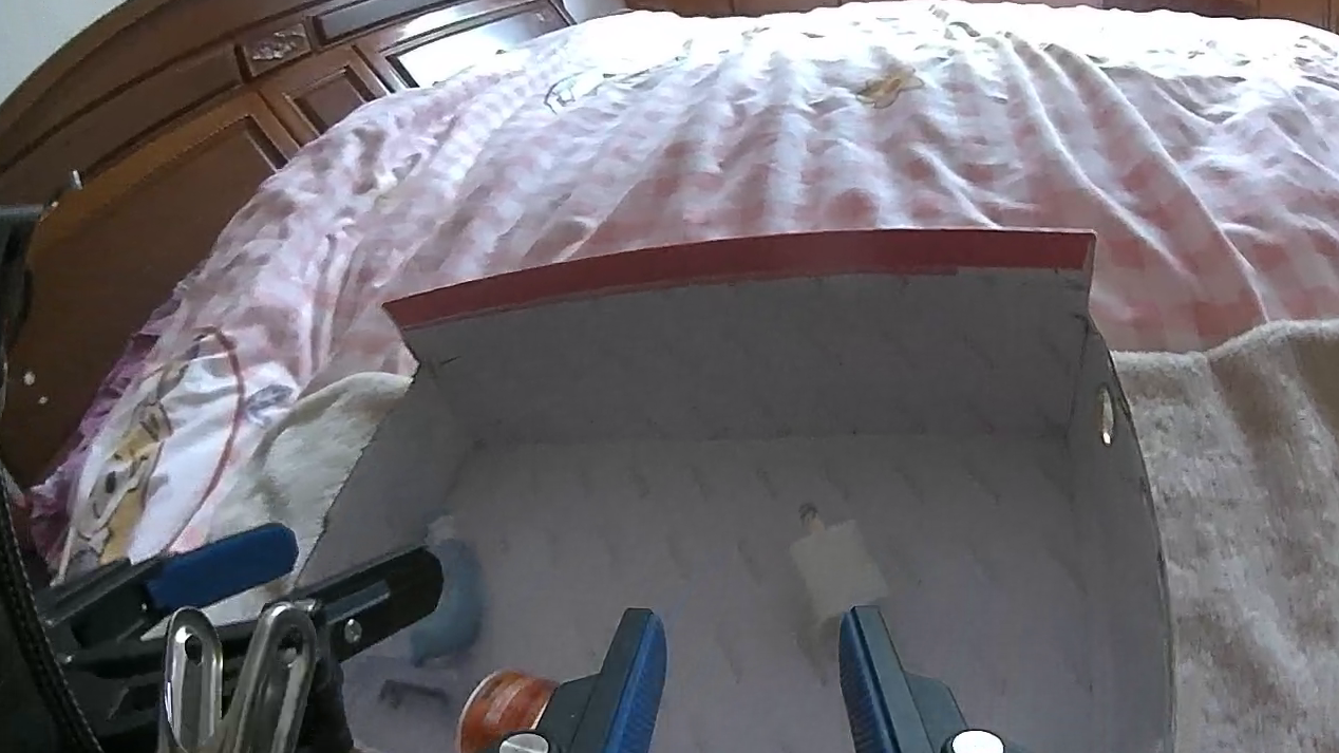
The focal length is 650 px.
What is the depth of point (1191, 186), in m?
0.28
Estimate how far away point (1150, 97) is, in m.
0.34
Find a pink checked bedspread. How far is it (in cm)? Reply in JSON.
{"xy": [915, 120], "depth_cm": 37.4}
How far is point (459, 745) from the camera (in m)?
0.16
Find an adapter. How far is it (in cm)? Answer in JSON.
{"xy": [841, 569], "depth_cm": 18.5}
